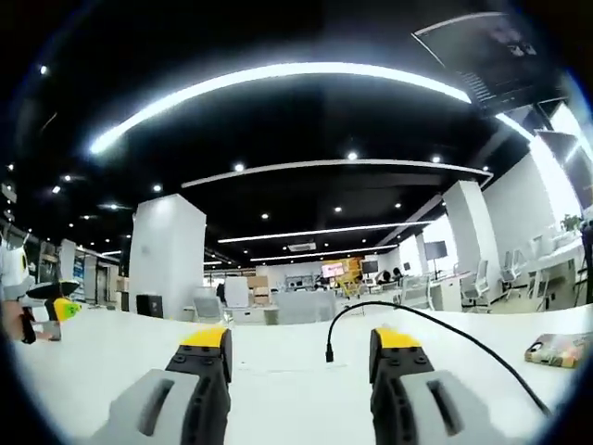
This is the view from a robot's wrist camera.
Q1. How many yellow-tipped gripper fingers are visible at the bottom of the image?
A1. Two fingers.

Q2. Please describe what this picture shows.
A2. The picture shows a wide-angle view across a white tabletop in a bright, open office with a black ceiling, strip lights, desks and chairs, with a pair of gripper fingers in the foreground.

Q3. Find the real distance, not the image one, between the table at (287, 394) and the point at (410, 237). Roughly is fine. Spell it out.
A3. Twenty feet.

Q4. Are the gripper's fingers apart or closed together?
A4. The gripper's fingers are apart.

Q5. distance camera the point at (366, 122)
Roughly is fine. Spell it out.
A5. Seven feet.

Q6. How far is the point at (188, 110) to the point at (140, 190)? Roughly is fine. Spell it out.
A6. Seven feet.

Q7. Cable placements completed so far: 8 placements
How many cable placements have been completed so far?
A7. 8 placements.

